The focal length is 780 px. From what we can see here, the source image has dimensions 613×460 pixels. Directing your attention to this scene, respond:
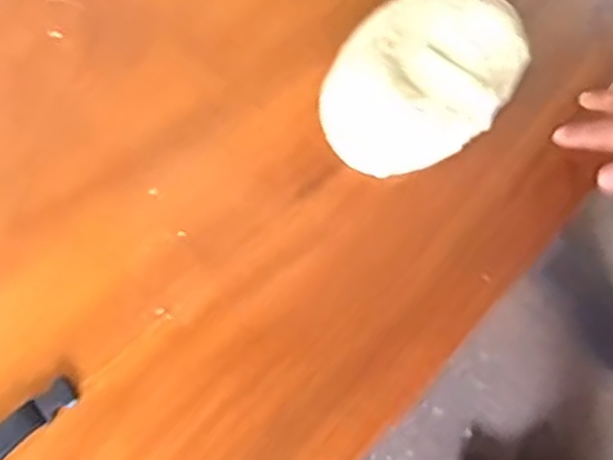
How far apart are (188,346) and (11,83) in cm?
31.8

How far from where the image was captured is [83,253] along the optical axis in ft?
2.41

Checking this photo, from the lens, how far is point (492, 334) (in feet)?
4.75

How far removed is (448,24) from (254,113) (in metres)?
0.20

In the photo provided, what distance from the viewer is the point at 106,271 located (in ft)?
2.39

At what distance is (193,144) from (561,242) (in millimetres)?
957

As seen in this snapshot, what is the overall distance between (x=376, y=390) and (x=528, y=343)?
2.734 feet

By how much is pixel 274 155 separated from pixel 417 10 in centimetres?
18.7

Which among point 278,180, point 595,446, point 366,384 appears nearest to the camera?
point 366,384

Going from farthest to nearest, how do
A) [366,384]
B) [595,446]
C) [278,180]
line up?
[595,446] > [278,180] > [366,384]

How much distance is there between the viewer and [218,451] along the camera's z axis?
677mm

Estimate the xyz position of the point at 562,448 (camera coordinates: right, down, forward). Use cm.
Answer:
(46.6, 39.7, 137.9)

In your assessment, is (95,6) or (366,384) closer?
(366,384)

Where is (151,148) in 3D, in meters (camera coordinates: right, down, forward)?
(-0.150, -0.077, 0.767)

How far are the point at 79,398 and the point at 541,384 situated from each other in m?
0.97

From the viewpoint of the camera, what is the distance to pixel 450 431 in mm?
1421

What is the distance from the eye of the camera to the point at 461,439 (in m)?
1.41

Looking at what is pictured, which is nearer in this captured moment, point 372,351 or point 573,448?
point 372,351

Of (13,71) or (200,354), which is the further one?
(13,71)

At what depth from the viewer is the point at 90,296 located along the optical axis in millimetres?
723

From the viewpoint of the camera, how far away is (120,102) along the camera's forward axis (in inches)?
30.77

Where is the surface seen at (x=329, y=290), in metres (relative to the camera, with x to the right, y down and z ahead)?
(0.021, 0.056, 0.712)

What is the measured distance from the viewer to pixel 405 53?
2.278 feet
